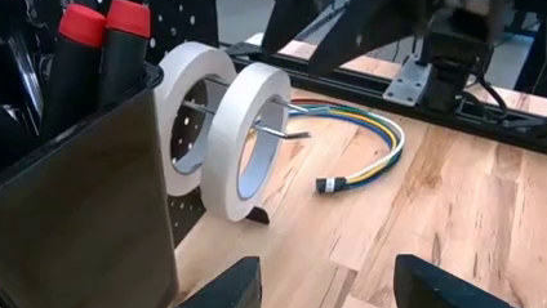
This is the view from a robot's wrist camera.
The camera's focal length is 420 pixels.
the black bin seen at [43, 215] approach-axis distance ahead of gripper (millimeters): 25
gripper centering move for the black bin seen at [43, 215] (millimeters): 88 left, then 8 up
